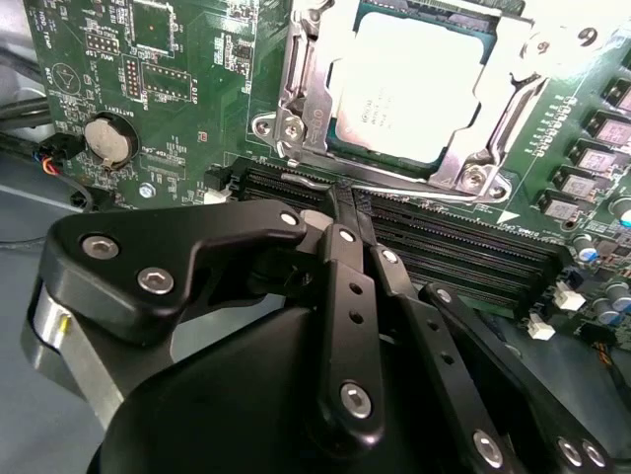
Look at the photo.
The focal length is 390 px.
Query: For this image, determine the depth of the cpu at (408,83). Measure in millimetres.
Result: That's 126 mm.
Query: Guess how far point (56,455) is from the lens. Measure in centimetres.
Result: Depth: 11.2 cm.
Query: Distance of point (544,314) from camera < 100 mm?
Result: nope
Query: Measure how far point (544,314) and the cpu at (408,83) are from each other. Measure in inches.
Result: Roughly 4.4 in in a straight line.
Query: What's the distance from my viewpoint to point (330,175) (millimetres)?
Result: The depth is 160 mm.
